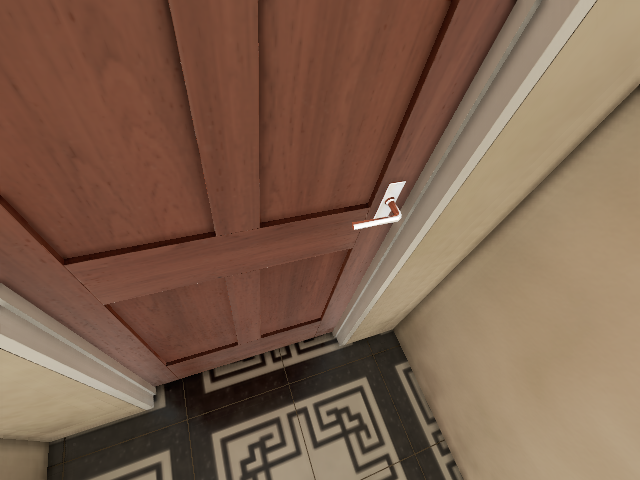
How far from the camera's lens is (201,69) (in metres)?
0.380

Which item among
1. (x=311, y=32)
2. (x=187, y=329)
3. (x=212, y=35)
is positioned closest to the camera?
(x=212, y=35)

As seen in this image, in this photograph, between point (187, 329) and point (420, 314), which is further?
point (420, 314)

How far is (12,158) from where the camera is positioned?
40.3 centimetres

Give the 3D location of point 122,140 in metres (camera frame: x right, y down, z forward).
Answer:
(-0.267, -0.135, 0.433)

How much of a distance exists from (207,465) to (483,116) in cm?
146.8

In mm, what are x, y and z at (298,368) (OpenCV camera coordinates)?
(-100, 596, 1484)

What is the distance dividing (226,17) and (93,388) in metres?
1.014

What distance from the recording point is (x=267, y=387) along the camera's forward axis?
1420mm

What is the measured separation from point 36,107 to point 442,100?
575mm

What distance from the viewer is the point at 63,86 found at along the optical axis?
0.358 meters

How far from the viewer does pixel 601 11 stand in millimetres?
411

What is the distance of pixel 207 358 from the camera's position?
1277mm

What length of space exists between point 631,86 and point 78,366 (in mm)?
1300

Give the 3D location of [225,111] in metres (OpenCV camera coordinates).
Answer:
(-0.128, -0.174, 0.434)

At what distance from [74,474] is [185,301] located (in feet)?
3.021

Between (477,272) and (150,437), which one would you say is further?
(150,437)

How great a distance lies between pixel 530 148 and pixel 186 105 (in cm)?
62.9

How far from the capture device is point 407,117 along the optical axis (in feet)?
1.850

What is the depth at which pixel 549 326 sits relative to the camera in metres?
0.835

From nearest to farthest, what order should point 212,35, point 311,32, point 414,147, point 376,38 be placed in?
point 212,35
point 311,32
point 376,38
point 414,147

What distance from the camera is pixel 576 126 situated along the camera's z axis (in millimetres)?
623
